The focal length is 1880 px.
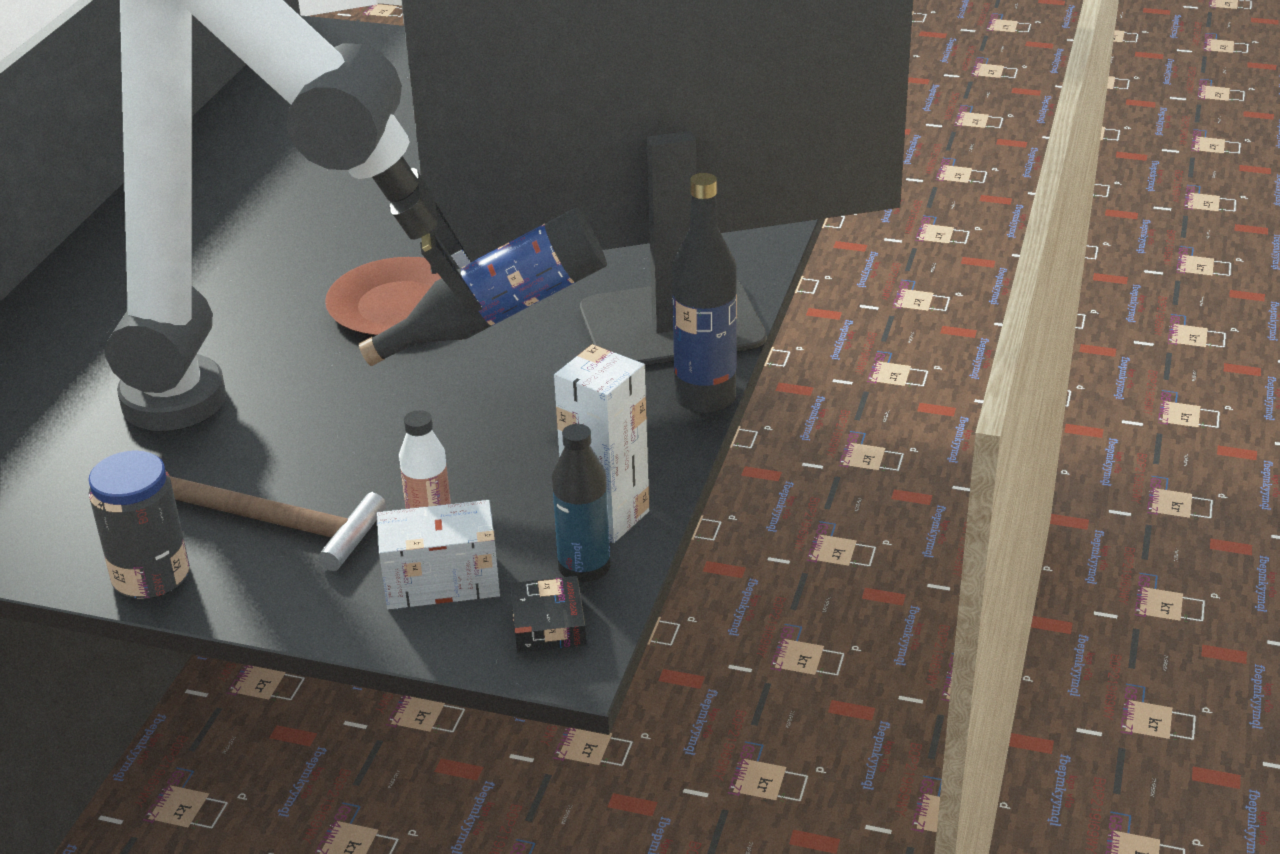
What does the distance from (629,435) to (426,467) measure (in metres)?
0.22

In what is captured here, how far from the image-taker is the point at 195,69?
2.96 metres

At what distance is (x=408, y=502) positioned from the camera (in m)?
2.08

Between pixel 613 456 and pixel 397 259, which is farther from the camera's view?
pixel 397 259

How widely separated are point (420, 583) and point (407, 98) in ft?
4.01

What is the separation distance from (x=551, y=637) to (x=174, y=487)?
514 mm

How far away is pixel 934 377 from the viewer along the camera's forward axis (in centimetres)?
384.6

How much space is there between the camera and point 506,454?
7.322 ft

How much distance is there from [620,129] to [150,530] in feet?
2.41

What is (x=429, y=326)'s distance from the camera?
2.16m

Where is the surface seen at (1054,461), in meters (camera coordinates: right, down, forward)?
(0.697, 0.058, 3.157)

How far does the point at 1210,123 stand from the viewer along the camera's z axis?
185.12 inches

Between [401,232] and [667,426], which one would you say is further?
[401,232]

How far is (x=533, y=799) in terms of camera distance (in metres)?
2.95

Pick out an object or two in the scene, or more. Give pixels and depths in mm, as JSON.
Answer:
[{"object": "jar", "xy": [138, 524], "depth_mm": 1974}, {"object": "monitor", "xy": [654, 122], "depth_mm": 2266}]

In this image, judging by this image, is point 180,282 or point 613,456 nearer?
point 613,456

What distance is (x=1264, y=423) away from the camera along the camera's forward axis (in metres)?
3.69

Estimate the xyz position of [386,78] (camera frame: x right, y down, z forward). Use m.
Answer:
(-0.271, -0.373, 2.007)
